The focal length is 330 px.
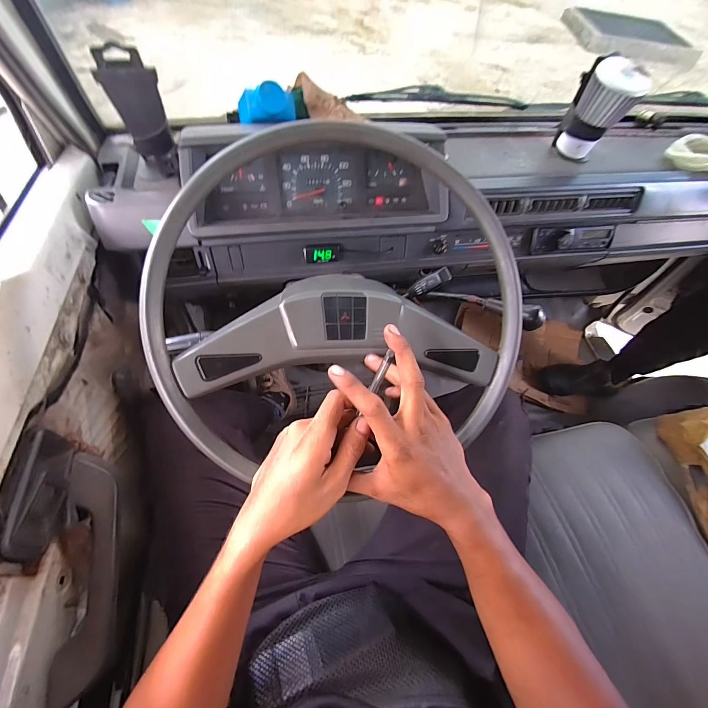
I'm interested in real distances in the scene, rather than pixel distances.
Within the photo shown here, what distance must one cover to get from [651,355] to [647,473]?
506 mm

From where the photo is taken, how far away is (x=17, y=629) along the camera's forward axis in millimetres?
317

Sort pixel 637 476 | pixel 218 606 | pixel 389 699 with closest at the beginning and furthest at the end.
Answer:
pixel 218 606 < pixel 389 699 < pixel 637 476

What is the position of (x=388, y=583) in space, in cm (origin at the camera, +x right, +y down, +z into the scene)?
(4.2, 28.1, 40.9)

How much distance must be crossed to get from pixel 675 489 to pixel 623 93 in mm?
688

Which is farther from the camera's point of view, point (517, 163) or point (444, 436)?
point (517, 163)

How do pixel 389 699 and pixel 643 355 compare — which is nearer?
pixel 389 699

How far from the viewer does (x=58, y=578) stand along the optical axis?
14.58 inches

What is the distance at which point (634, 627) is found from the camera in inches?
19.59

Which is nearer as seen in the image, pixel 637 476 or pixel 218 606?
pixel 218 606

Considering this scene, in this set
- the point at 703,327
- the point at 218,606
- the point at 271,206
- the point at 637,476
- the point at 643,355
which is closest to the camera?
the point at 218,606

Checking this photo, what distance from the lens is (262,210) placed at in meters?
0.55

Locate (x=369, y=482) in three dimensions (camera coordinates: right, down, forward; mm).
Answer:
(15, 131, 339)

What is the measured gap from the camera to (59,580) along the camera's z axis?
373 millimetres

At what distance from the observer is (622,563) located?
53.3 centimetres

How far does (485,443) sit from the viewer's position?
0.50 meters

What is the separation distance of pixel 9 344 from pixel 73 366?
0.10 meters

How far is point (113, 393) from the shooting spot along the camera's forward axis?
0.50m

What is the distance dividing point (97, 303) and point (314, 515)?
45.7cm

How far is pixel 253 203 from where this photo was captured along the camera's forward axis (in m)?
0.54

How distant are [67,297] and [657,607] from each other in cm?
95.5

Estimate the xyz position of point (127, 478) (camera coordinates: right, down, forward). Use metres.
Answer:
(-0.332, 0.183, 0.490)

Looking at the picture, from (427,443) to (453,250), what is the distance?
44.4 cm
